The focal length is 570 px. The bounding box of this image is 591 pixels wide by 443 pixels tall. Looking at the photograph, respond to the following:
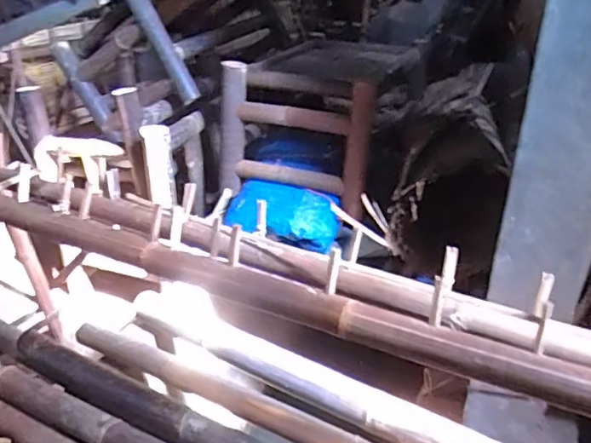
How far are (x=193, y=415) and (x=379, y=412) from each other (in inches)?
17.01

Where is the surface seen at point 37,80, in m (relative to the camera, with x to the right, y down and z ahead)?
(-1.130, -0.616, 2.489)

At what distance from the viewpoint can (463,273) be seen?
1.704 metres

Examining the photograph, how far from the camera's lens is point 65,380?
1424 millimetres

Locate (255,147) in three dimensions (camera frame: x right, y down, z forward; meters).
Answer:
(-0.150, -0.272, 2.106)

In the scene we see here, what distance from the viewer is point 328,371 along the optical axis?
4.791 ft

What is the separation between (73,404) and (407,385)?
3.711 feet

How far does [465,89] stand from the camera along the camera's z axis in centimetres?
199.4

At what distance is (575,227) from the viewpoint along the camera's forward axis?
4.331 feet

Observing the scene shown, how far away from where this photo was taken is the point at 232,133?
6.800 feet

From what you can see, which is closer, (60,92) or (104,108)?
(104,108)

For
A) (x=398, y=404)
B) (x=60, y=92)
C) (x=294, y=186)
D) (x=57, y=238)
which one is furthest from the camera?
(x=60, y=92)

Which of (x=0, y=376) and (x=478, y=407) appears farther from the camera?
(x=478, y=407)

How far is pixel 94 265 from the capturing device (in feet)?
7.625

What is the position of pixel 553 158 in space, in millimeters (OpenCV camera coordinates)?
(568, -140, 1252)

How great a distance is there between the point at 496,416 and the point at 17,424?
1.305 meters

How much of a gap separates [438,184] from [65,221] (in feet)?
3.170

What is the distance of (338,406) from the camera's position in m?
1.387

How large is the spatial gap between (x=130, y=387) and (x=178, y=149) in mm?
992

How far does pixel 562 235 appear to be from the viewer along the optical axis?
1334 mm

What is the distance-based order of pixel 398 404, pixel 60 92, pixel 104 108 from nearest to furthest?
pixel 398 404, pixel 104 108, pixel 60 92

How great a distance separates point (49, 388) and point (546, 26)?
4.553ft
